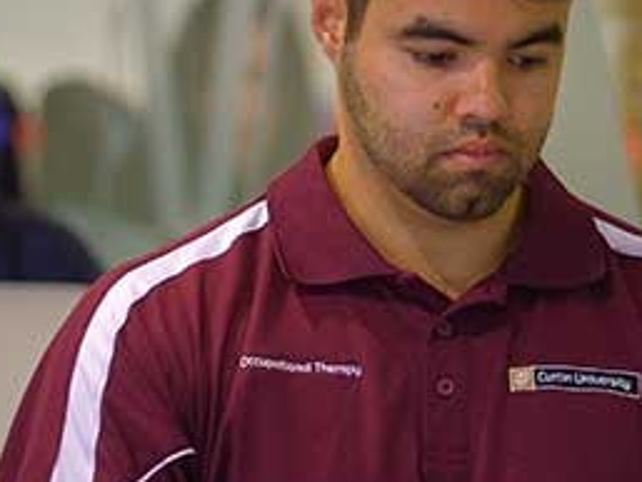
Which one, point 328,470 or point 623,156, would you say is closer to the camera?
point 328,470

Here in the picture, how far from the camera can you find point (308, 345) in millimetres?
4501

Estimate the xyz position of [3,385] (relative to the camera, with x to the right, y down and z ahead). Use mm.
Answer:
(-355, 162, 6700)

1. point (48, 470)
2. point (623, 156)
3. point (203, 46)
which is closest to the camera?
point (48, 470)

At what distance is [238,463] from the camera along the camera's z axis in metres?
4.43

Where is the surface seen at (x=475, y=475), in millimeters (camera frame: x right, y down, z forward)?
(116, 176, 4475)

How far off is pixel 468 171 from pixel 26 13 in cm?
745

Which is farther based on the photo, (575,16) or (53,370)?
(575,16)

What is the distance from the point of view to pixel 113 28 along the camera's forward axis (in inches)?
431

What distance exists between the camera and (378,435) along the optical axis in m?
4.45

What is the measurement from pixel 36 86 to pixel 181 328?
748 cm

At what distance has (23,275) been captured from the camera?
8.31 m

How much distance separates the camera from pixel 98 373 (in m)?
4.41

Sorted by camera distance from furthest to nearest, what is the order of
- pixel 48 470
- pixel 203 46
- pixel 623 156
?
pixel 203 46 → pixel 623 156 → pixel 48 470

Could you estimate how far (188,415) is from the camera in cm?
444

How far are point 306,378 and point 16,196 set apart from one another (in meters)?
4.60

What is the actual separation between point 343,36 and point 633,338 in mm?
329

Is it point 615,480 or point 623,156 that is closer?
point 615,480

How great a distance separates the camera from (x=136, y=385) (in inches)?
173

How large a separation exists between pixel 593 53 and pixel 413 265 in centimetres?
198

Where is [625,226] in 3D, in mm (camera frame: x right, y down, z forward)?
(246, -12, 4823)

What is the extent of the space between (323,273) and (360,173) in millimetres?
180

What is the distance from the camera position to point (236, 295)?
453 centimetres
